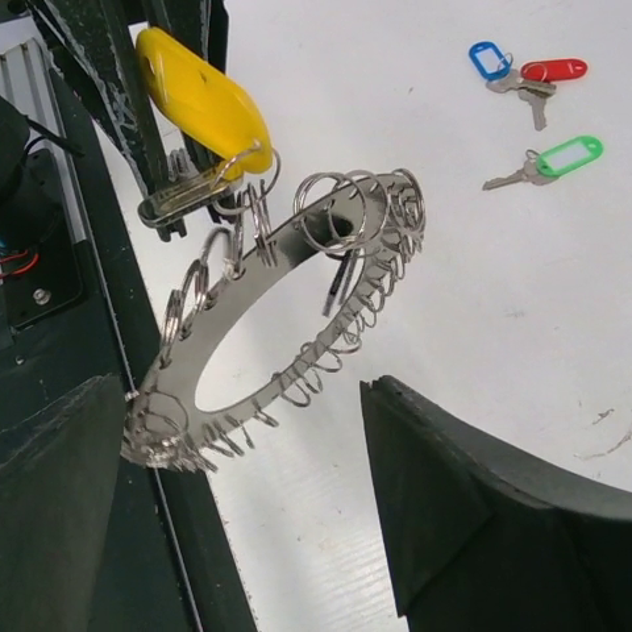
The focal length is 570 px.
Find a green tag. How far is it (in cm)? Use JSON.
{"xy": [558, 161], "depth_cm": 40.7}
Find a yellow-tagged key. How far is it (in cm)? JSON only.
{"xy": [202, 99], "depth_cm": 13.2}
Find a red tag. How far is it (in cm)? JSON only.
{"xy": [558, 69], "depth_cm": 44.5}
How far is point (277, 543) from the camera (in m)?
0.34
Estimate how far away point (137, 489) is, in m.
0.38
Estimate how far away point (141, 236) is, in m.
0.49
